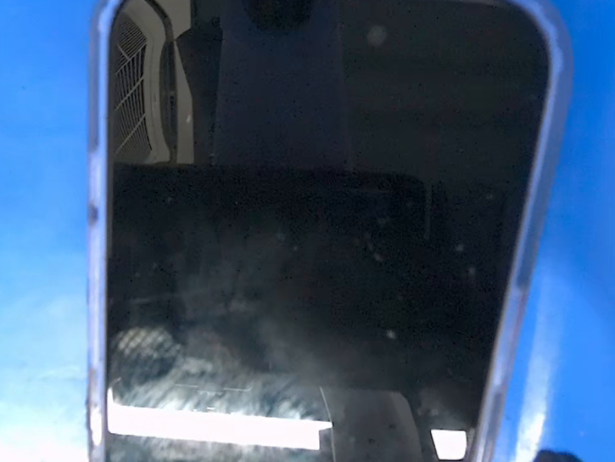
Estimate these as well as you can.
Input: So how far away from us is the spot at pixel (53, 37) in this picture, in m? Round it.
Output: The camera is 0.11 meters from the spot at pixel (53, 37).
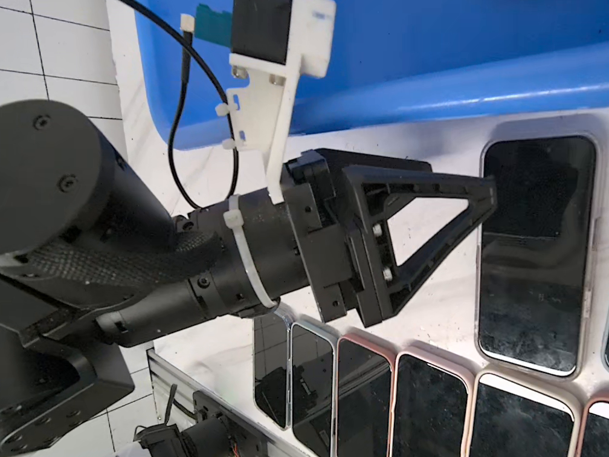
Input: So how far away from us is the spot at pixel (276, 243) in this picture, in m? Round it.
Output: The camera is 0.20 meters from the spot at pixel (276, 243).
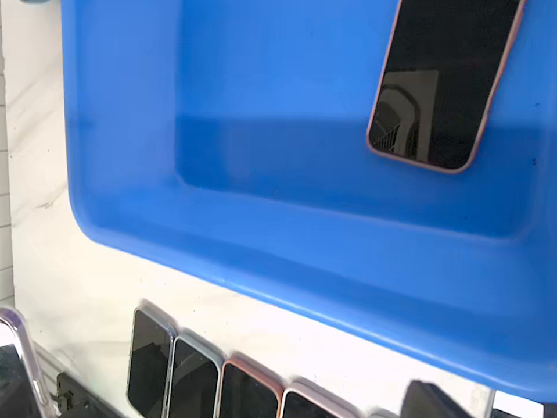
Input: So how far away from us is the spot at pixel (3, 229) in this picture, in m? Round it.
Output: The camera is 0.72 meters from the spot at pixel (3, 229).
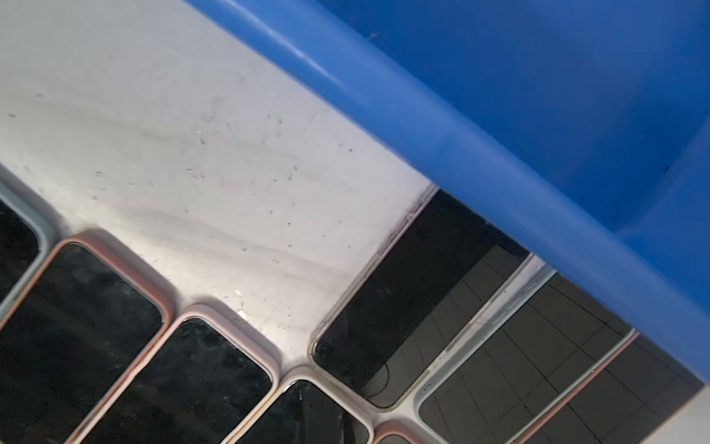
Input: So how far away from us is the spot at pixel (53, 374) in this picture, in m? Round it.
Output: The camera is 0.23 meters from the spot at pixel (53, 374).
